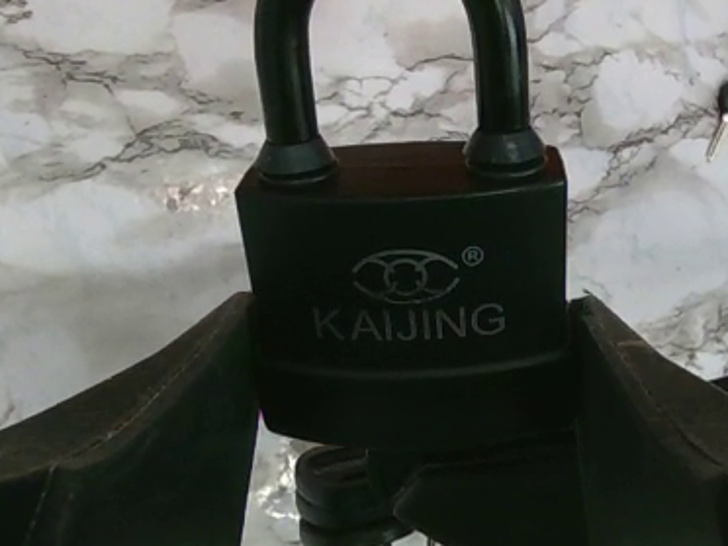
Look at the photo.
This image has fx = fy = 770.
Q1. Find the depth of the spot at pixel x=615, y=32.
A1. Maybe 386 mm.

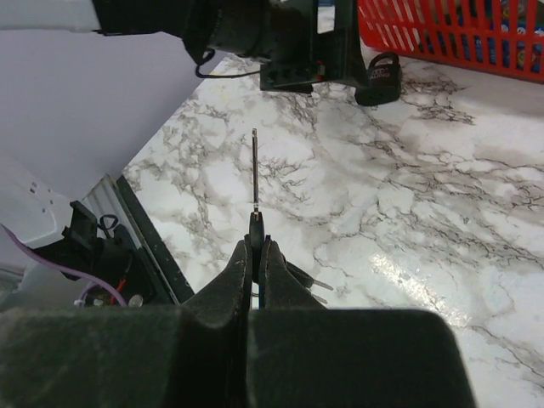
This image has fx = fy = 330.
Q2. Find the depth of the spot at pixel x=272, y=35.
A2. Maybe 315 mm.

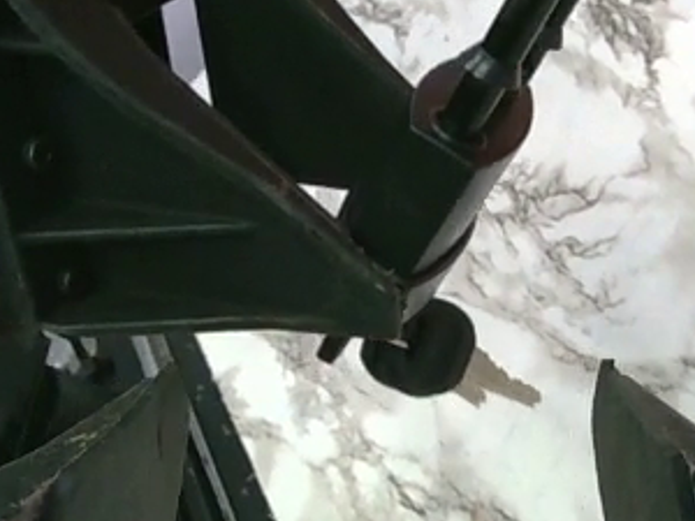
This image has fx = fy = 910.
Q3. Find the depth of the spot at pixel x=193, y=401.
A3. Maybe 552 mm.

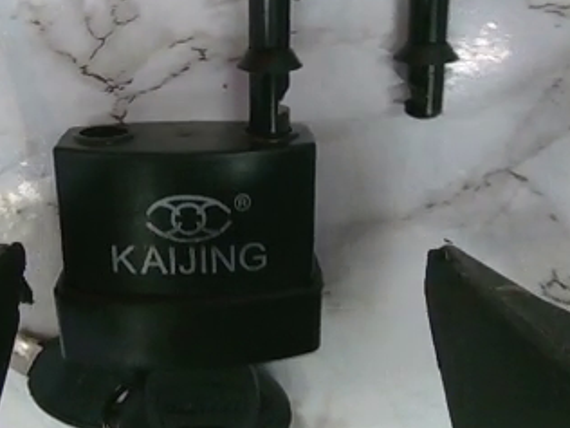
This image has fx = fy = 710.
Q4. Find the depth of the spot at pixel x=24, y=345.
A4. Maybe 179 mm.

